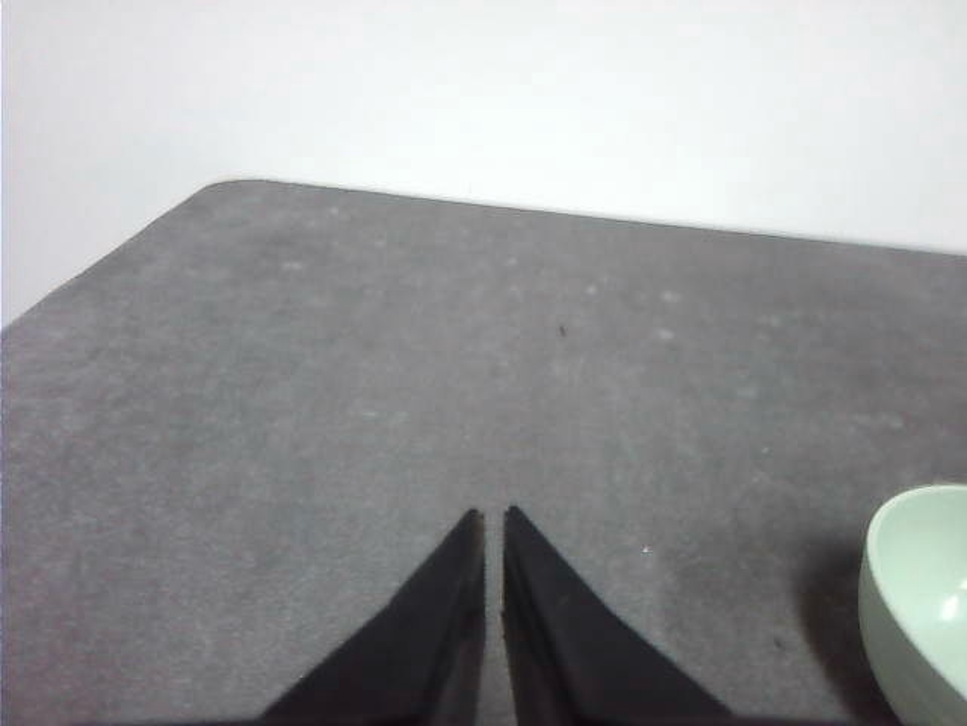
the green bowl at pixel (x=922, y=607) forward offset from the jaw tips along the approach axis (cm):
12.5
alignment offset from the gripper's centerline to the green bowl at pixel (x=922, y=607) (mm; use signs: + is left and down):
-175, 122
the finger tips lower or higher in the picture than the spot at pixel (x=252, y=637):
higher
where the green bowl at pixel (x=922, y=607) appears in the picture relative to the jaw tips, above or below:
below
